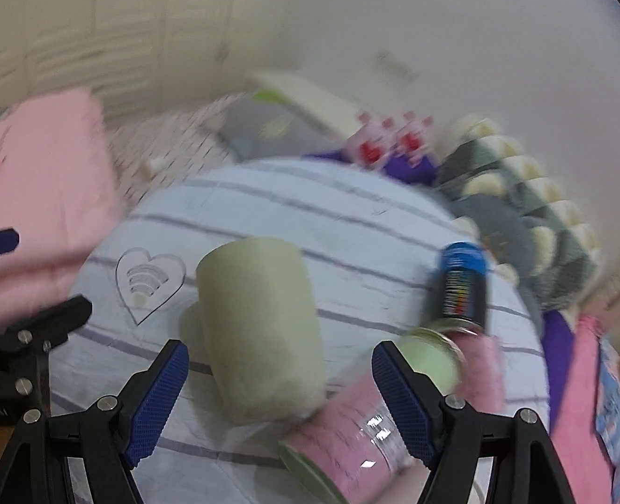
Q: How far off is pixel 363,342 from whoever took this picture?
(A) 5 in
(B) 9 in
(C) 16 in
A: B
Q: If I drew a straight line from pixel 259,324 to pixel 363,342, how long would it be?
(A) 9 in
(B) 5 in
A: B
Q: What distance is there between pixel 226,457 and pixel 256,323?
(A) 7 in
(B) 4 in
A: B
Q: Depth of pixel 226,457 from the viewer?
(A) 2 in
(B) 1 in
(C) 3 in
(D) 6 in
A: D
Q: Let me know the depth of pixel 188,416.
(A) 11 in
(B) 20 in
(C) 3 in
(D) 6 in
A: D
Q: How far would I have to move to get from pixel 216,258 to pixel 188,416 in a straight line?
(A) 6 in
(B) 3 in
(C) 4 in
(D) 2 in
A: C
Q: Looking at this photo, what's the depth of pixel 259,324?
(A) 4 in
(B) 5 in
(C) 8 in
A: B
